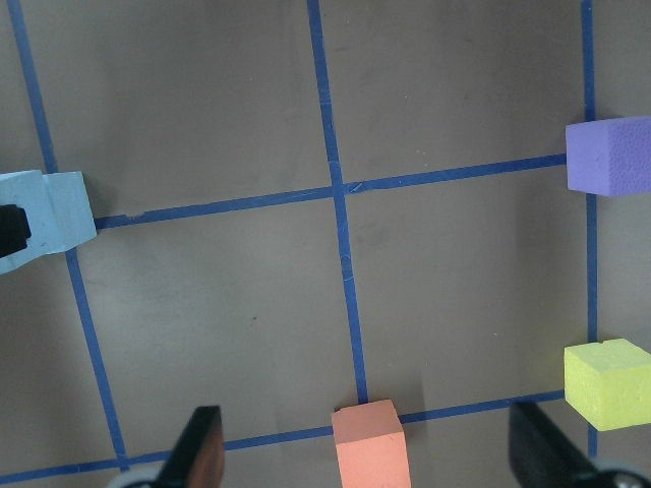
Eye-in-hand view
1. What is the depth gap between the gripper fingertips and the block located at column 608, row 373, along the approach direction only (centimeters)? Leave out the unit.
25.1
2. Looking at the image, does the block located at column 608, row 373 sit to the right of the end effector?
Yep
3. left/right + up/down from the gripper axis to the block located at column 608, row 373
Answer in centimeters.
right: 23.6 / down: 8.5
